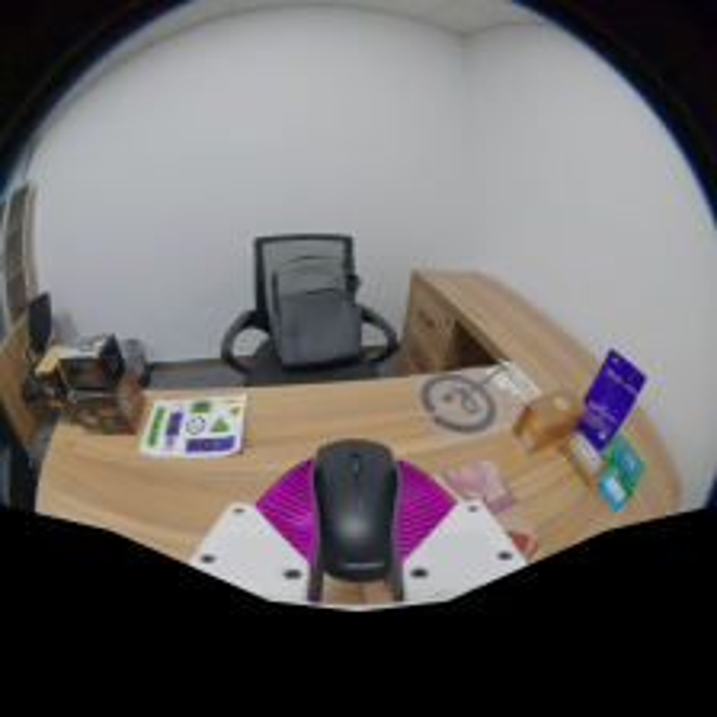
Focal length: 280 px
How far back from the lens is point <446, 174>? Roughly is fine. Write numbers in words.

One hundred thirty centimetres.

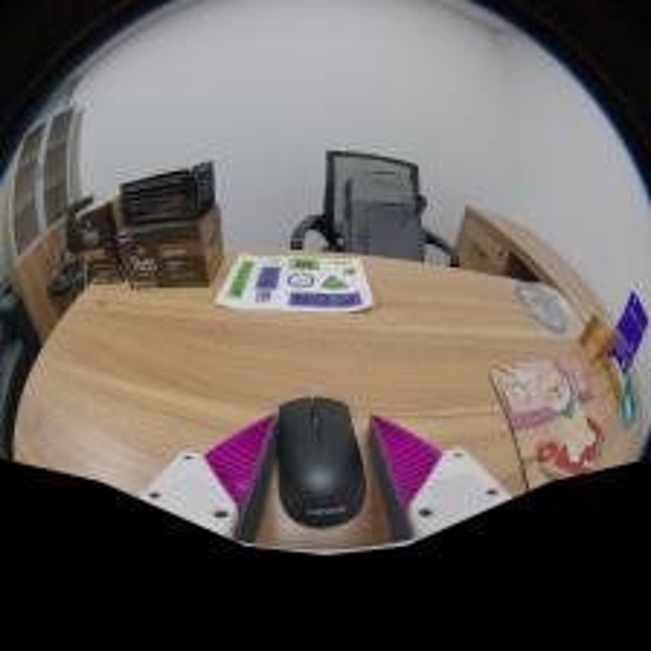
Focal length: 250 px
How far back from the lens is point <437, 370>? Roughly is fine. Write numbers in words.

Twenty-five centimetres.

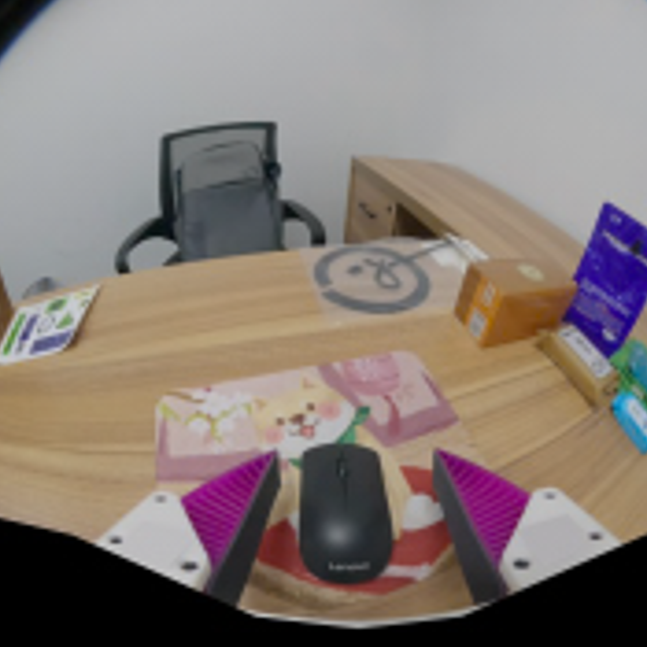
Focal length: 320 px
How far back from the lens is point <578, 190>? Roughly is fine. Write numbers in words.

Sixty-seven centimetres.

